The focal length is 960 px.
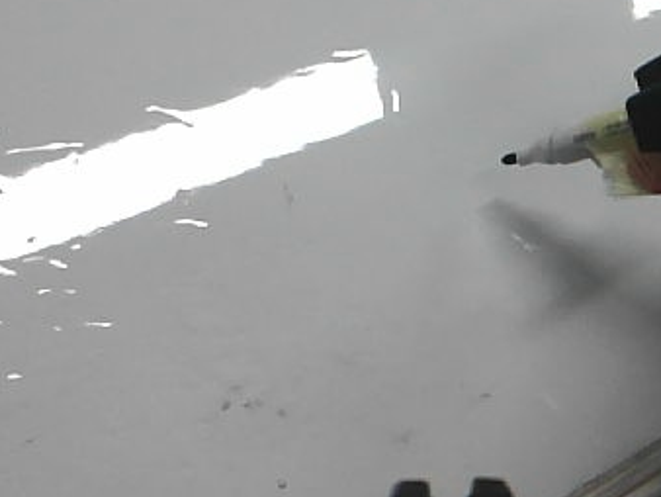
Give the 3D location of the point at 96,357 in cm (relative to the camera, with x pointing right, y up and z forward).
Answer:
(-7.7, -3.6, 33.4)

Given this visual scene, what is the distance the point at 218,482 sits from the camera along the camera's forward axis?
1.069 feet

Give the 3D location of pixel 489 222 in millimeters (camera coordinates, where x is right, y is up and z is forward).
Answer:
(65, 11, 392)

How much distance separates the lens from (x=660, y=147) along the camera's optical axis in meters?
0.329

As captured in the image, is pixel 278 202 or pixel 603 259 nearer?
pixel 278 202

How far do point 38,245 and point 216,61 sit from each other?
101 millimetres

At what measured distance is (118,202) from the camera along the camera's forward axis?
0.357 m

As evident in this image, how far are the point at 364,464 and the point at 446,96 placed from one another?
16.3cm

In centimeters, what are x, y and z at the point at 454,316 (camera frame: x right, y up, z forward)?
(4.8, -2.6, 37.1)

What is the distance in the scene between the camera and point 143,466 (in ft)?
1.059

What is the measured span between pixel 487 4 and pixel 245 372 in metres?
0.207

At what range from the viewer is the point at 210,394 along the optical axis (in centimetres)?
33.7

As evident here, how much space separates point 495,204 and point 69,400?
0.594 ft

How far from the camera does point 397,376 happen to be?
355 mm

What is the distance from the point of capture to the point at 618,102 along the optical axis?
0.435 m

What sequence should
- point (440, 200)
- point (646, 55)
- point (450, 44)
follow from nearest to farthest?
point (440, 200), point (450, 44), point (646, 55)

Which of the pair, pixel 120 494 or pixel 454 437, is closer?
pixel 120 494

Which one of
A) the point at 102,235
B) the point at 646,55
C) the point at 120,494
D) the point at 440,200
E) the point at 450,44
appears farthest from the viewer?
the point at 646,55

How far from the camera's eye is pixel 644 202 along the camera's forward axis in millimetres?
416

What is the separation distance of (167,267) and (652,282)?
20.1 centimetres

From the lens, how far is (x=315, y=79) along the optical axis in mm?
398

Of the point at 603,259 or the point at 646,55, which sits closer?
the point at 603,259

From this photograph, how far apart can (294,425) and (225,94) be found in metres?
0.133
